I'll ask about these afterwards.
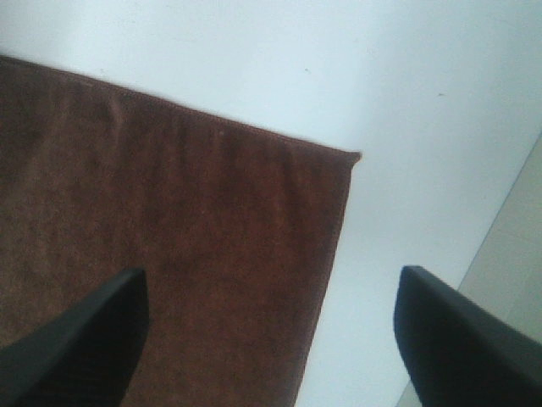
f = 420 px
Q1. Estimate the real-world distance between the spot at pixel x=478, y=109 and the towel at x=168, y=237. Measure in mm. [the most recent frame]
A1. 216 millimetres.

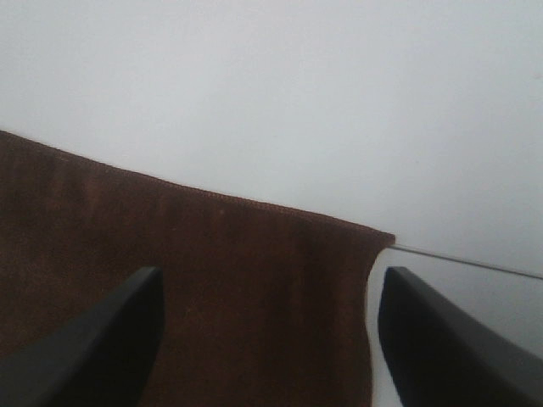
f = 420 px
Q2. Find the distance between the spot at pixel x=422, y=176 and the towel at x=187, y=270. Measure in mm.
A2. 132 millimetres.

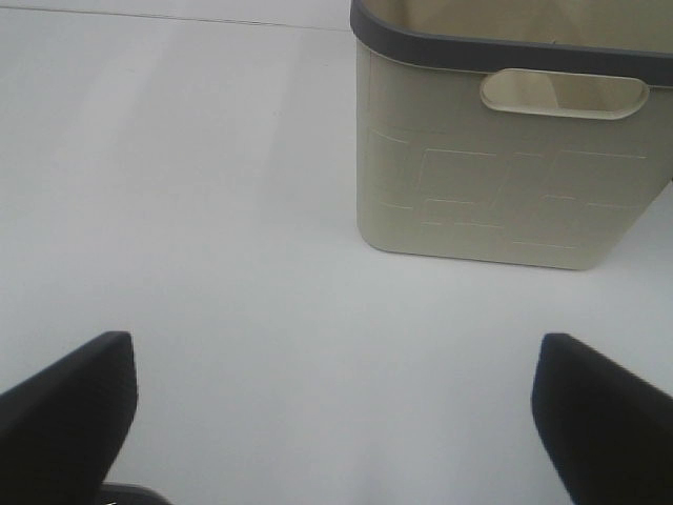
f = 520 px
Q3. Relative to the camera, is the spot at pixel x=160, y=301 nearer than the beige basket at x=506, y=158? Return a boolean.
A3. False

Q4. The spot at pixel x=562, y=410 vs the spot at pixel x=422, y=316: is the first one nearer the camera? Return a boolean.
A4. True

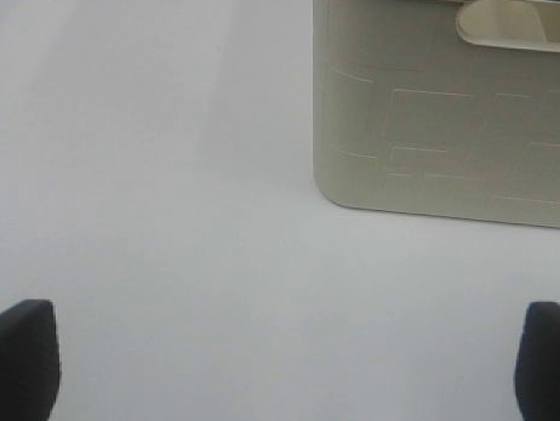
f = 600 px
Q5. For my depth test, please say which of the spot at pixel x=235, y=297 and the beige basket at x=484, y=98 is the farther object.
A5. The spot at pixel x=235, y=297.

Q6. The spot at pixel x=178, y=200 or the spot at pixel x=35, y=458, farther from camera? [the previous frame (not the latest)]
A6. The spot at pixel x=178, y=200.

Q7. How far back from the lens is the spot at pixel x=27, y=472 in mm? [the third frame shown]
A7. 80 millimetres.

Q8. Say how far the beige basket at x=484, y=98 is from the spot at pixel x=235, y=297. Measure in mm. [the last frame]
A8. 197 millimetres.

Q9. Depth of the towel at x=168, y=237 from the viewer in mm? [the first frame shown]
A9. 296 millimetres.

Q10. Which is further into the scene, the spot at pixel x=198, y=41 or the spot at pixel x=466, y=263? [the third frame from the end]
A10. The spot at pixel x=198, y=41.

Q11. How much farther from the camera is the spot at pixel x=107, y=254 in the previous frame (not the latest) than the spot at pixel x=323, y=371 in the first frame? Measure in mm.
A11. 150 millimetres.

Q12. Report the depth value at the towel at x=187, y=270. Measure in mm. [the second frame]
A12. 216 millimetres.

